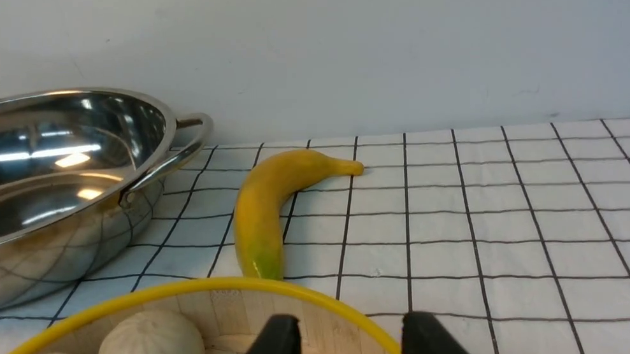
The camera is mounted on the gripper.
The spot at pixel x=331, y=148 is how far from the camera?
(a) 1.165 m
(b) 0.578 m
b
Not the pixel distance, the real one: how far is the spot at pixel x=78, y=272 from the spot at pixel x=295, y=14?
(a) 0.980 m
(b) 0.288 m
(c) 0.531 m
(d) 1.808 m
b
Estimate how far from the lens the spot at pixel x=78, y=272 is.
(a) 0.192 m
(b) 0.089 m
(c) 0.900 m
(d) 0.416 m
d
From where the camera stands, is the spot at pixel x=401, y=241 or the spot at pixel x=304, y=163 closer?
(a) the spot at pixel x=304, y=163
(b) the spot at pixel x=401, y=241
b
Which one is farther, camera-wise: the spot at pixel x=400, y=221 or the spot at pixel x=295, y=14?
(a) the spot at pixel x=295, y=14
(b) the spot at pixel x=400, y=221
a
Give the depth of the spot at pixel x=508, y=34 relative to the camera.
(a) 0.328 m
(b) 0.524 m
b
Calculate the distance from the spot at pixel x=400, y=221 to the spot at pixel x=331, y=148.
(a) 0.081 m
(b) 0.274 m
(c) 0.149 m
c
